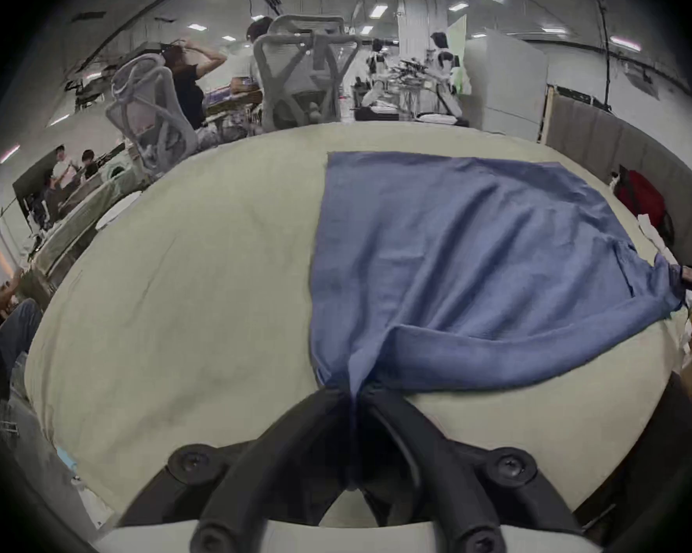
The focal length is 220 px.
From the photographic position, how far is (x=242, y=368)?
5.18 inches

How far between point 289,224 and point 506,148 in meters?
0.785

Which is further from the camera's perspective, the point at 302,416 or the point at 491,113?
the point at 491,113

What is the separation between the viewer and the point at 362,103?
9.278 feet

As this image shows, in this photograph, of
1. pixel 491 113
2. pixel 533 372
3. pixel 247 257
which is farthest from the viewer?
pixel 491 113

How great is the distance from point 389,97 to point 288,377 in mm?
4189

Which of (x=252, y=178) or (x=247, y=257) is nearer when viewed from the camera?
(x=247, y=257)

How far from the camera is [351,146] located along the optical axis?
497mm

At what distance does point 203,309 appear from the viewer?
169 millimetres

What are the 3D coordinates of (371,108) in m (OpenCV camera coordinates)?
(0.376, -2.592, 2.789)

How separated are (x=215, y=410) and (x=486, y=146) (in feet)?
2.782

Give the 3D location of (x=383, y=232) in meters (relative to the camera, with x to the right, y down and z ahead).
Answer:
(0.039, -0.045, 0.223)

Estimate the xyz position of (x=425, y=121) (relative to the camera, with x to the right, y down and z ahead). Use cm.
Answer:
(99.2, -198.3, 227.7)

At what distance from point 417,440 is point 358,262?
15.2 centimetres

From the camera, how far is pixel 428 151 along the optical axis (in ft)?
1.459

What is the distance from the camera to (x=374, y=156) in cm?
37.6

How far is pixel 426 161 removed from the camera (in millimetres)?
359

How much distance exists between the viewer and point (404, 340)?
0.381 ft

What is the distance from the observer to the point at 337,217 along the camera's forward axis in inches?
9.86

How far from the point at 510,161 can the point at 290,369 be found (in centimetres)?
51.6

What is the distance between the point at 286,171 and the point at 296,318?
1.113 ft

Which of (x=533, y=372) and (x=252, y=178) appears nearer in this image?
(x=533, y=372)

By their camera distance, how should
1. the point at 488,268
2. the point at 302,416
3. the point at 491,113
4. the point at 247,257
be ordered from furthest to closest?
1. the point at 491,113
2. the point at 247,257
3. the point at 488,268
4. the point at 302,416
